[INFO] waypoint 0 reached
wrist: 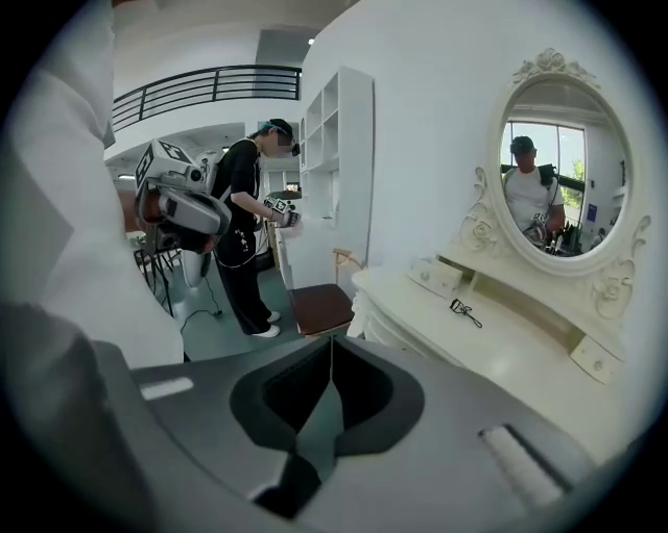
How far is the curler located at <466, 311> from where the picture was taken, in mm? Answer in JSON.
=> {"answer_mm": 407}
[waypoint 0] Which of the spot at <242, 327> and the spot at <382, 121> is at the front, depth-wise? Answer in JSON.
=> {"answer": "spot at <382, 121>"}
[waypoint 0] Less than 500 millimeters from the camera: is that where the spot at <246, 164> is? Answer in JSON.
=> {"answer": false}
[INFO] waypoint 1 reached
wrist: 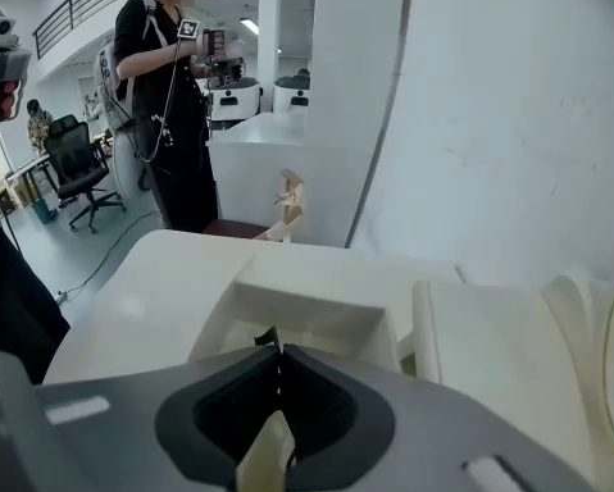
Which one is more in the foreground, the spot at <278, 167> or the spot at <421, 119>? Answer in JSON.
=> {"answer": "spot at <421, 119>"}
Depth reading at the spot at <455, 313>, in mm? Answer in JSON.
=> {"answer_mm": 90}
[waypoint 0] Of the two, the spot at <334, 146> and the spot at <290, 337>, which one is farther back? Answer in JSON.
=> {"answer": "spot at <290, 337>"}
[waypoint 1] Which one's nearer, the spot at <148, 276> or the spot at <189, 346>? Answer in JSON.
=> {"answer": "spot at <189, 346>"}
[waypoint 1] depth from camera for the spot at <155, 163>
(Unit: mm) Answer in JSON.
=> {"answer_mm": 682}
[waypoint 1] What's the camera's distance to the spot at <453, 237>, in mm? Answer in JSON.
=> {"answer_mm": 290}
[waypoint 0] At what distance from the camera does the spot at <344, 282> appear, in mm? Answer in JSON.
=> {"answer_mm": 1252}
